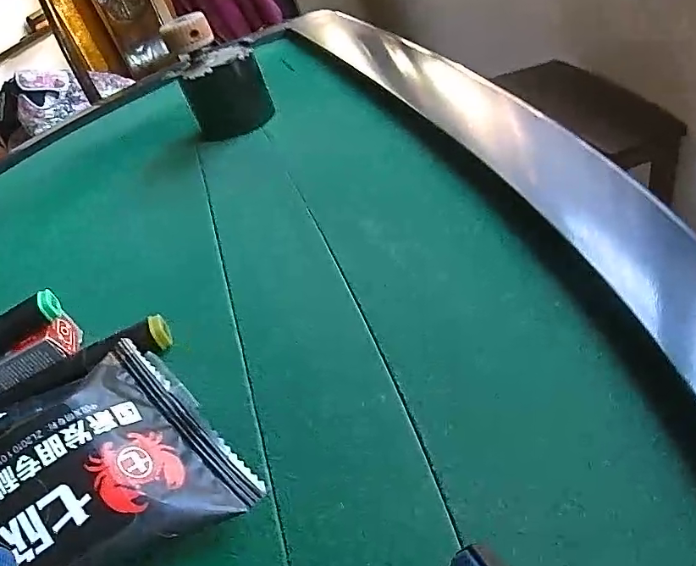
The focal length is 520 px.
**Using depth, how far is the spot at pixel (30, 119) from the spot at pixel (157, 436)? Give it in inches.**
Around 71.4 in, point to point.

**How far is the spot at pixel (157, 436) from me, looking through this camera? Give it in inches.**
I'd estimate 5.5 in.

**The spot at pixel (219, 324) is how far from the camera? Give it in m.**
0.214 m.

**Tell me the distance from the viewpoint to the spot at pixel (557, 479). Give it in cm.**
Somewhere near 13.7 cm.

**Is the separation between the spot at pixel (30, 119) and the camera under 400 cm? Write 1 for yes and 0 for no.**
1

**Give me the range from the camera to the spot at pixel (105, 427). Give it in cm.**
13.5 cm from the camera.

